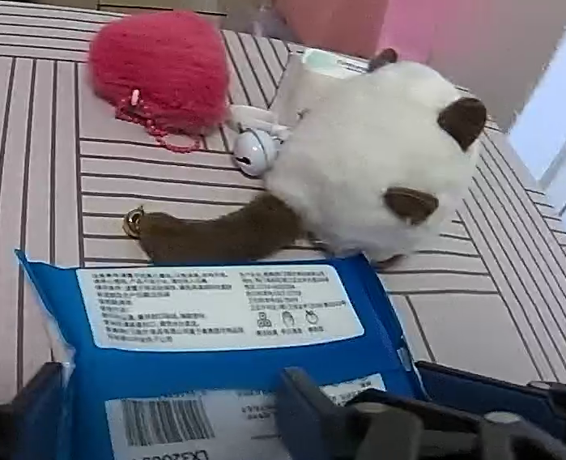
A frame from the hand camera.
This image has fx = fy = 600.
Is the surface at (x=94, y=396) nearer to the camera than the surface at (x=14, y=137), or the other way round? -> the surface at (x=94, y=396)
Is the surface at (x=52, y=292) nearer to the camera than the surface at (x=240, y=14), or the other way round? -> the surface at (x=52, y=292)
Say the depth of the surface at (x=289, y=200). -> approximately 22.7 cm
